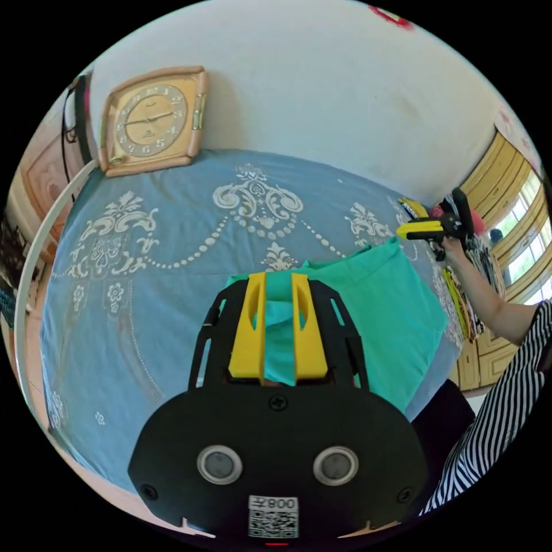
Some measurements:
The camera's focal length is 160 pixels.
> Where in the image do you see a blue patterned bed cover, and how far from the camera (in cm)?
(143,287), 24.3 cm
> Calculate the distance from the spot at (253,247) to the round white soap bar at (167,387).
The camera can't see the round white soap bar from here.
